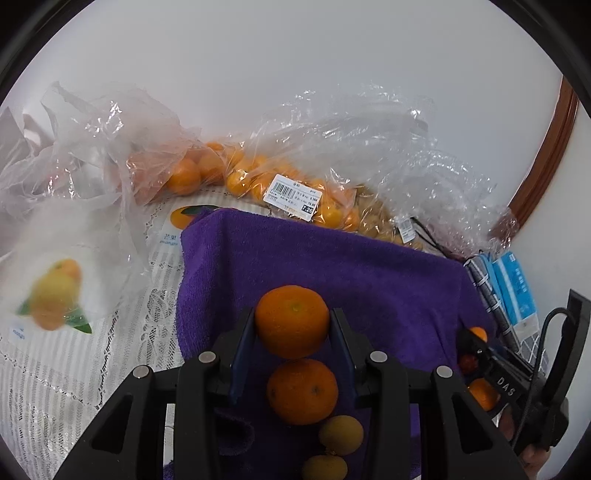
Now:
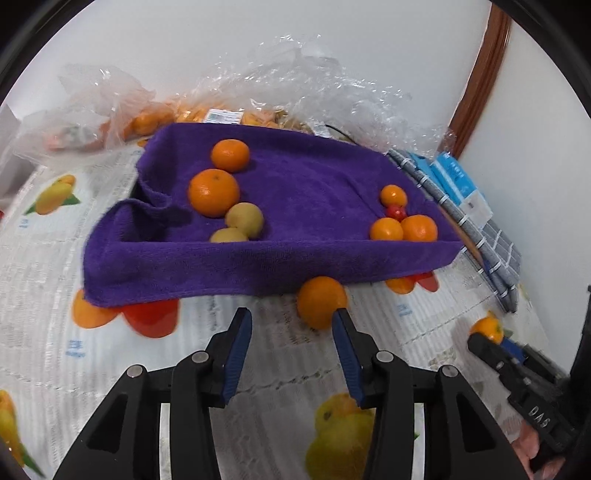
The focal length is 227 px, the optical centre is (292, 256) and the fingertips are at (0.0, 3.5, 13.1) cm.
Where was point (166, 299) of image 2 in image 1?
out of view
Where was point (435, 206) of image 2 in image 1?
[499, 341]
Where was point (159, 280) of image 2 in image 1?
out of view
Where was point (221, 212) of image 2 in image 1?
[313, 421]
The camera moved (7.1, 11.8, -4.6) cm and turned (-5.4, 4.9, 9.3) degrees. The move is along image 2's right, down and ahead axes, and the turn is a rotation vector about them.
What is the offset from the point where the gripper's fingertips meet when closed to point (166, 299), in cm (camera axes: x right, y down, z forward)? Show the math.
In image 1: out of view, so can't triangulate
Depth by eye ≈ 12.3 cm
Right of the camera ≈ -7.7 cm
Down from the camera ≈ 2.6 cm
Offset = (right, down, depth) - fingertips = (-7.7, 2.6, 12.3) - (0.0, 3.5, 13.1) = (-7.7, -0.9, -0.8) cm
Would closing now pinch that exact spot? no
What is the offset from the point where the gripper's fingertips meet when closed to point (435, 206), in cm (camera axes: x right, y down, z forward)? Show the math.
In image 1: (499, 341)
Lens distortion: too large to triangulate
Depth by eye ≈ 25.2 cm
Right of the camera ≈ 19.0 cm
Down from the camera ≈ -6.6 cm
Offset = (right, down, depth) - fingertips = (19.0, -6.6, 25.2) - (0.0, 3.5, 13.1) = (19.0, -10.1, 12.1) cm
Would closing now pinch that exact spot? no
